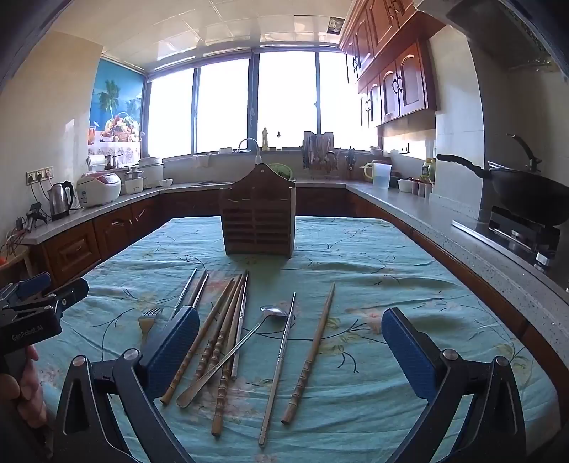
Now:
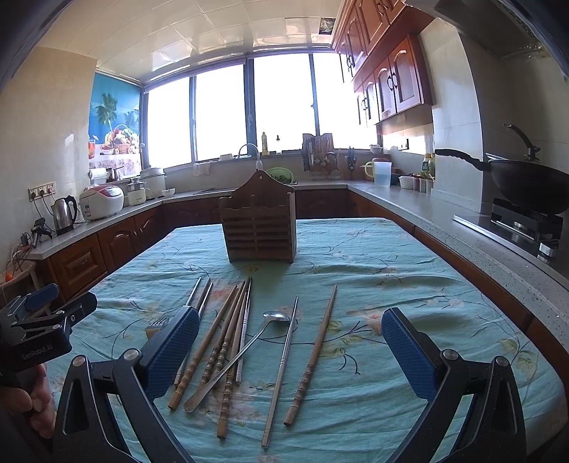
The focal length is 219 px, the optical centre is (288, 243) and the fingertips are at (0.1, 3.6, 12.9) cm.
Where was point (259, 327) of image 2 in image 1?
[256, 321]
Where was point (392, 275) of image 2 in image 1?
[391, 275]
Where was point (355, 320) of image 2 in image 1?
[353, 317]
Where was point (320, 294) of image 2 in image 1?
[318, 290]
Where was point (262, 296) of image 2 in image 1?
[260, 290]
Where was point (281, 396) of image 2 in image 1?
[279, 393]
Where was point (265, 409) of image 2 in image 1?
[262, 406]
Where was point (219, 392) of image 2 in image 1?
[214, 387]
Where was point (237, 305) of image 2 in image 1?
[233, 298]
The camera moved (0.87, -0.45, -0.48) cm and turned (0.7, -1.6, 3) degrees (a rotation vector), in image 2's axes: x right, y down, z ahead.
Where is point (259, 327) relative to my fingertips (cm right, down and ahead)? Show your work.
In image 1: (256, 321)
Lens distortion: small
Corrected for the turn = (256, 321) rotated by (-0.7, 1.6, -3) degrees = (266, 325)
Shift in x = 266 − 259 = 7 px, too small to triangulate
Depth by eye ≈ 24.6 cm
Right of the camera ≈ -3.5 cm
Down from the camera ≈ 9.9 cm
Offset = (right, down, depth) − fingertips = (-3.5, 9.9, 24.6) − (0.1, 3.6, 12.9) = (-3.6, 6.3, 11.7) cm
Would closing now pinch that exact spot? no
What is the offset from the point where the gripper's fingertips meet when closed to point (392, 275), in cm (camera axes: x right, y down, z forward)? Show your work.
In image 1: (391, 275)
Lens distortion: small
Corrected for the turn = (391, 275) rotated by (-0.7, 1.6, -3) degrees = (400, 273)
Shift in x = 400 − 392 = 8 px, too small to triangulate
Depth by eye ≈ 32.1 cm
Right of the camera ≈ 16.7 cm
Down from the camera ≈ 5.1 cm
Offset = (right, down, depth) − fingertips = (16.7, 5.1, 32.1) − (0.1, 3.6, 12.9) = (16.6, 1.5, 19.2) cm
Would closing now pinch that exact spot? no
